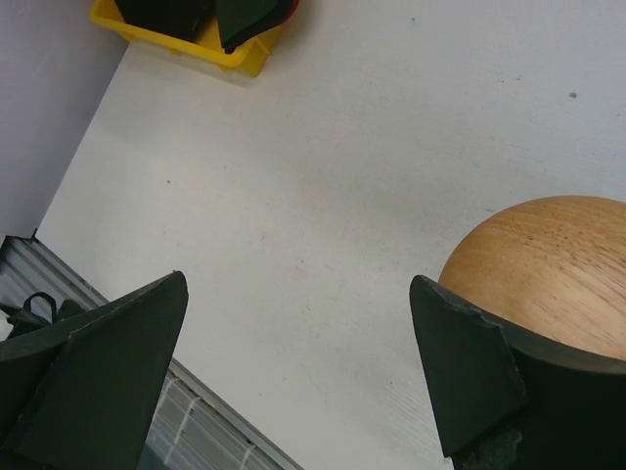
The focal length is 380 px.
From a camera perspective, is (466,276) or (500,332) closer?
(500,332)

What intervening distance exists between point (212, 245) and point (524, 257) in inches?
16.95

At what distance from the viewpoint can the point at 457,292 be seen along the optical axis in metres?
0.187

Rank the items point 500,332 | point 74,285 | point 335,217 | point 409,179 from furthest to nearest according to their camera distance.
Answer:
point 74,285 → point 335,217 → point 409,179 → point 500,332

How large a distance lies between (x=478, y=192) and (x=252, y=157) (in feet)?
0.974

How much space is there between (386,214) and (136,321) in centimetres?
36.1

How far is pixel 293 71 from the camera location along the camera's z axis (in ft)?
1.745

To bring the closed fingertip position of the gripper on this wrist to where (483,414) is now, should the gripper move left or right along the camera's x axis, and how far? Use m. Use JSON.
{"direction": "right", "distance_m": 0.045}

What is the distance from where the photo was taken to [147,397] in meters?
0.115

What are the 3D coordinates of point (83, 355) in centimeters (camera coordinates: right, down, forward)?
(-5.1, 2.5, 8.4)

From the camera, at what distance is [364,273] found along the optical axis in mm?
437

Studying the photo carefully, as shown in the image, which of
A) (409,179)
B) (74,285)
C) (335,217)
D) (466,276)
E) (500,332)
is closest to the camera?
(500,332)

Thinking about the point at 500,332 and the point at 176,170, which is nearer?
the point at 500,332

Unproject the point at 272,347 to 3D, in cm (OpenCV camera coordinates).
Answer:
(-5.0, 12.9, 46.6)

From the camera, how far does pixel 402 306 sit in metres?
0.413

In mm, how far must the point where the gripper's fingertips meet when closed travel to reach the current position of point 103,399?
76

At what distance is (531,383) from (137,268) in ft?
1.970

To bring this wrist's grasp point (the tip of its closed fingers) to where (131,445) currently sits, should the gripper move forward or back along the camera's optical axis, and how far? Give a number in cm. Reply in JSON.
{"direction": "back", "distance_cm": 4.3}

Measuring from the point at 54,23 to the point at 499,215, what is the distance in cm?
77.4

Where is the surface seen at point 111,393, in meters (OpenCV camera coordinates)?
(-0.051, 0.038, 0.096)

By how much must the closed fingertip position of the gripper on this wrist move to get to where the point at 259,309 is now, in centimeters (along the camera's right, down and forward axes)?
(-6.1, 7.0, 33.3)

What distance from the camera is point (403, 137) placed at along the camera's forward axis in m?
0.449

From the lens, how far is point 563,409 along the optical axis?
0.193 feet

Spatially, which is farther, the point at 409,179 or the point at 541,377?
the point at 409,179

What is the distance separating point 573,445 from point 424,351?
71 mm

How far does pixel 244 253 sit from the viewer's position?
509 mm

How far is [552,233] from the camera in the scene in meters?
0.170
